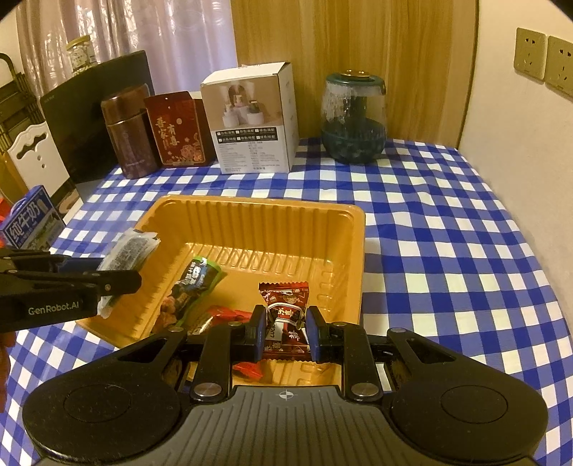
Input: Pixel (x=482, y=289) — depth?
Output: Estimated at 26.7 centimeters.
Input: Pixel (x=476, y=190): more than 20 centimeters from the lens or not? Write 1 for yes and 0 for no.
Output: 1
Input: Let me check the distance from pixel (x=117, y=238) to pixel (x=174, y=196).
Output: I'd say 14.6 centimeters.
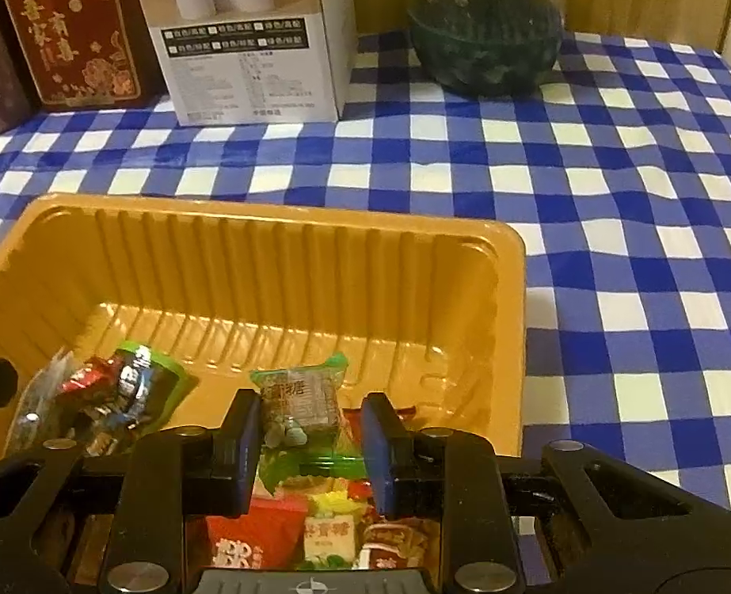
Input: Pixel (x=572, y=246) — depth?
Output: Estimated at 34.7 centimeters.
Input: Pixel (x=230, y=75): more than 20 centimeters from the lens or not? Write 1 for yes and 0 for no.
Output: 1
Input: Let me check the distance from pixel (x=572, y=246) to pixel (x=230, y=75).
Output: I'd say 27.1 centimeters.
